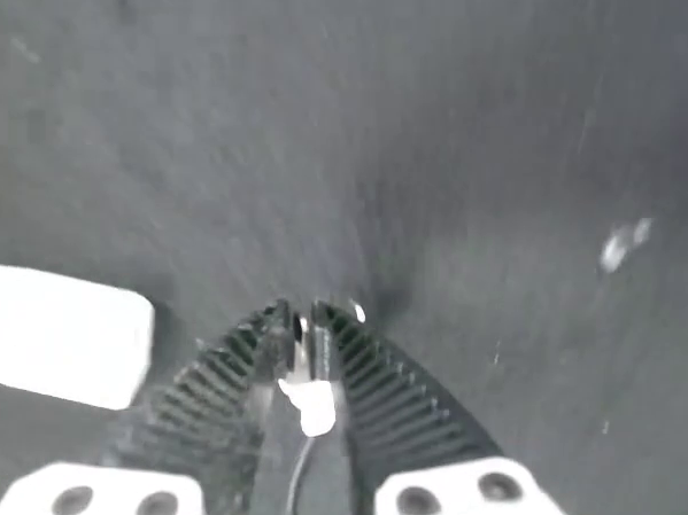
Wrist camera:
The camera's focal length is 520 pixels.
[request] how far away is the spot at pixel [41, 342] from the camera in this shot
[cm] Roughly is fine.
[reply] 15 cm
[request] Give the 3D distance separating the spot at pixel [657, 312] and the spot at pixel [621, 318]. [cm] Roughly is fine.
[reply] 1 cm
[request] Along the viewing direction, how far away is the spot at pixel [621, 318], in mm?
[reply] 148 mm
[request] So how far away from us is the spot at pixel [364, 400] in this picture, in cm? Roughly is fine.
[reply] 10 cm
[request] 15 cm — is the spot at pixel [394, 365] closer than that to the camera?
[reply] Yes
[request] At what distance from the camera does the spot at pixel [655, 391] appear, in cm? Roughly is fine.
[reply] 16 cm
